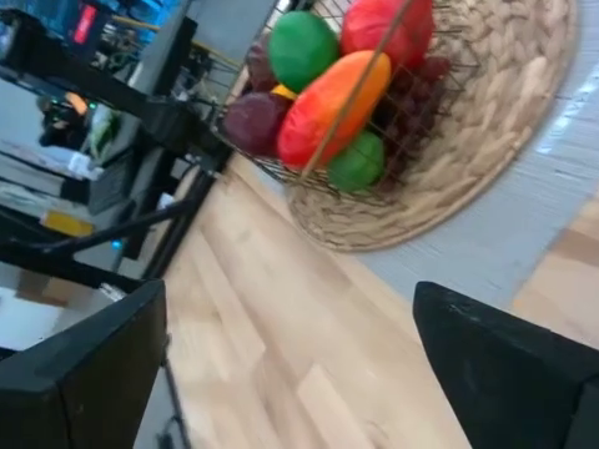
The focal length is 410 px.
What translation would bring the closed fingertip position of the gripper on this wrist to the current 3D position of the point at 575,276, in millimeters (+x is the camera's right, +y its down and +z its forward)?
(187, 16, 182)

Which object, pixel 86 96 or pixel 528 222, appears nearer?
pixel 528 222

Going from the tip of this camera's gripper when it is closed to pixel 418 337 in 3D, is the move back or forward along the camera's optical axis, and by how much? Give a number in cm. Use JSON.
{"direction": "forward", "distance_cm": 25.0}

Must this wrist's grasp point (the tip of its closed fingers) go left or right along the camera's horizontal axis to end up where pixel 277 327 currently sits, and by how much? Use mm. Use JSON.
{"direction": "left", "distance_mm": 28}

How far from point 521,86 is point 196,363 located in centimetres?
55.2

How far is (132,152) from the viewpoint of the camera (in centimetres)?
107.9

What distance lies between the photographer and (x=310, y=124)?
34.0 cm

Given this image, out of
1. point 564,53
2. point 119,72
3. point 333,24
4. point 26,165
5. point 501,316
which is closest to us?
point 501,316

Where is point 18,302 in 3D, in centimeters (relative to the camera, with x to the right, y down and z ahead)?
(-363.4, 100.8, 483.2)

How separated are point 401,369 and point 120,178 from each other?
3.237 ft

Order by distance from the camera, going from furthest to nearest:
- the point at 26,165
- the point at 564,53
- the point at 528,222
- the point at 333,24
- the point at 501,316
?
the point at 26,165 > the point at 333,24 > the point at 564,53 > the point at 528,222 > the point at 501,316

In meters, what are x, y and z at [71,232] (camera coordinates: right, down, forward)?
(-0.744, 0.026, 1.245)

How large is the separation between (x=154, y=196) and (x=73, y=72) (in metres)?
0.409

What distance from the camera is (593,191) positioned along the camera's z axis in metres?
0.304

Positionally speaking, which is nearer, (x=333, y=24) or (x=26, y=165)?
(x=333, y=24)

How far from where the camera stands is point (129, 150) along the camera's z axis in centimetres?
107.6

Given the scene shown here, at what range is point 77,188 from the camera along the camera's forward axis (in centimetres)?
551.5

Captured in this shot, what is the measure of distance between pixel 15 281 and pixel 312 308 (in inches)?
228.87

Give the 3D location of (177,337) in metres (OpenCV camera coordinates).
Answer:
(-0.220, 0.203, 0.705)

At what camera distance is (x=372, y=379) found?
37.8 cm

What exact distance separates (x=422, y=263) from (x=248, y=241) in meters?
0.318

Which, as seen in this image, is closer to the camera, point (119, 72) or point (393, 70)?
point (393, 70)

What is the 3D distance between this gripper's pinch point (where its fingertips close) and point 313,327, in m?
0.363

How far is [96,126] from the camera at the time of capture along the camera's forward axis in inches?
44.42

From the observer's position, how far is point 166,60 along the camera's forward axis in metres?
1.044

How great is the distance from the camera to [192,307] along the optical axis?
701mm

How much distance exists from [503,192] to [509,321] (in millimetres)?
299
